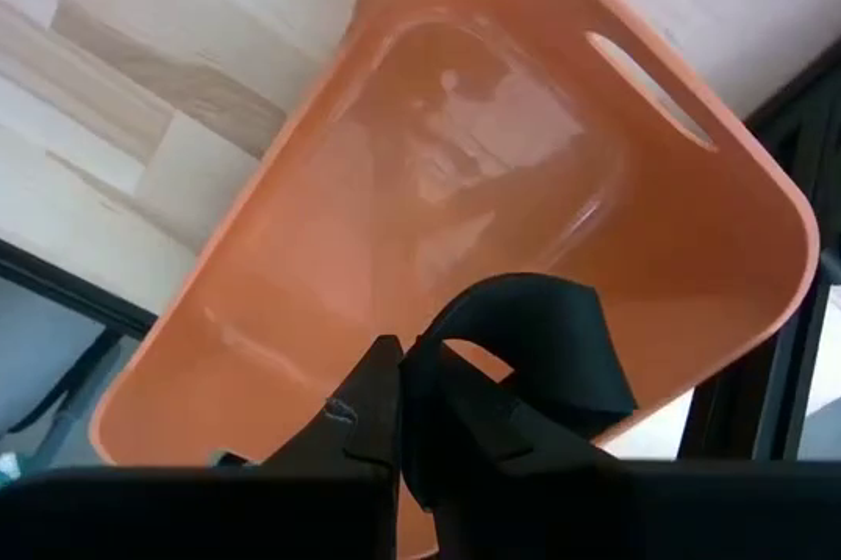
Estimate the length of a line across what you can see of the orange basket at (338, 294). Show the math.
Actual size: about 16.9 cm
Opposite edges: (213, 235), (805, 199)
Size in pixels = sqrt((805 - 213)^2 + (235 - 199)^2) = 593 px
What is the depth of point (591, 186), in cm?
20.6
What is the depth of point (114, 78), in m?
0.186
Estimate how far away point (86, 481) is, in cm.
3.3
